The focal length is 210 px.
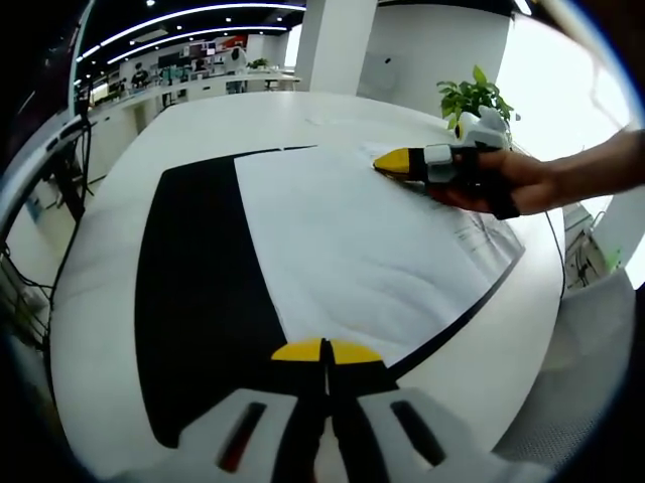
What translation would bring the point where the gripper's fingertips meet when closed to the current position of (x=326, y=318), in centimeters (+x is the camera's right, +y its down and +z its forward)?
(-0.3, -0.9, 1.7)

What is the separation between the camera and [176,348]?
9.8 centimetres

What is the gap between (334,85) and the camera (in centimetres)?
225.6

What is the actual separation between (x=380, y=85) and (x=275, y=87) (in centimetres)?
269.0

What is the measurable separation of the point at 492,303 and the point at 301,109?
24.54 inches

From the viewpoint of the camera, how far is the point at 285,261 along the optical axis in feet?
0.522

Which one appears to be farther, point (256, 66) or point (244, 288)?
point (256, 66)

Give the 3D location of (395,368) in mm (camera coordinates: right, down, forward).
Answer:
(45, 82, 113)

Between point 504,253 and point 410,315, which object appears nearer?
point 410,315

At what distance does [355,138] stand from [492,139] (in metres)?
0.269

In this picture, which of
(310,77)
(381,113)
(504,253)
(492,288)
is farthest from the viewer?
(310,77)

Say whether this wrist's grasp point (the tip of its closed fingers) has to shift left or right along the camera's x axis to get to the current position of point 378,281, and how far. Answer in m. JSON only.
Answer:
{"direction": "right", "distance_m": 0.037}

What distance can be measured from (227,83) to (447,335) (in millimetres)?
2414

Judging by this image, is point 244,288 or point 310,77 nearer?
point 244,288

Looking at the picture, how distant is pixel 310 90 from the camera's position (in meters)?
2.200

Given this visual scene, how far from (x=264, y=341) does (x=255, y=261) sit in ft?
0.207

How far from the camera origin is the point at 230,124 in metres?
0.379

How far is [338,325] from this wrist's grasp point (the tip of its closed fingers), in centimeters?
1.6

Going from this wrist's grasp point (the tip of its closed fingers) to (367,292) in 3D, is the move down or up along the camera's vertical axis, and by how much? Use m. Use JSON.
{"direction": "up", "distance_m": 0.022}

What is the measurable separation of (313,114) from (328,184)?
37.7 centimetres

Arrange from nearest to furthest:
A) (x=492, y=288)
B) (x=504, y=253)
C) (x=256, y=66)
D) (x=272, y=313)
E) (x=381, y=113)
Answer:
(x=272, y=313)
(x=492, y=288)
(x=504, y=253)
(x=381, y=113)
(x=256, y=66)

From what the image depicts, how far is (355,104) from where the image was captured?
0.740 m

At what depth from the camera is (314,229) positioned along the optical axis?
0.186 meters

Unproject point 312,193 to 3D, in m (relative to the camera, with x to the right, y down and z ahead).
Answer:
(-0.013, -0.051, 0.222)

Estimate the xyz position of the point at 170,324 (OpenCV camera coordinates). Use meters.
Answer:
(-0.104, 0.056, 0.107)

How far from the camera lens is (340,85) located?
2.280m

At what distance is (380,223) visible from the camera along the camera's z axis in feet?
0.661
